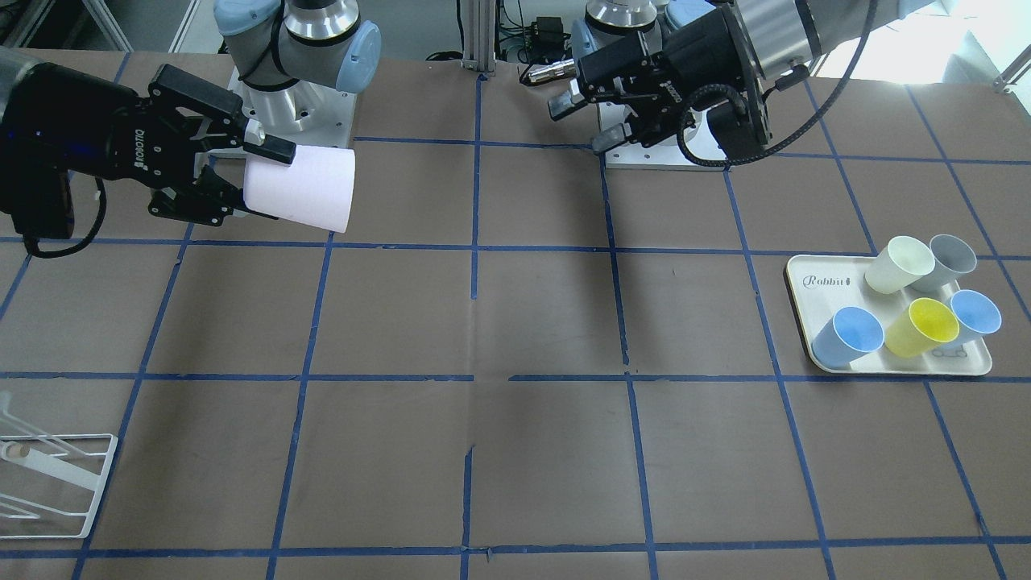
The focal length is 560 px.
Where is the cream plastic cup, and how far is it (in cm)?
(904, 259), 93.8 cm
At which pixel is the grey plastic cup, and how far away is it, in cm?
(952, 258), 93.7 cm
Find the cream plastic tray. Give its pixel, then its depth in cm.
(821, 287), 95.9 cm
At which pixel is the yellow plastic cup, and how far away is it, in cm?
(929, 323), 88.0 cm
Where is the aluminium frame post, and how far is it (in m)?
(479, 15), 1.090 m
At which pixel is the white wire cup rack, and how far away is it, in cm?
(49, 485), 74.4 cm
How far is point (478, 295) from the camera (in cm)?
91.9
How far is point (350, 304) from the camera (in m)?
0.905
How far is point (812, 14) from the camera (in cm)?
43.1
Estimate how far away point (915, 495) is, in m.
0.795
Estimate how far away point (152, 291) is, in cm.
90.2
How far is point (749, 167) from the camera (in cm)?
108.7
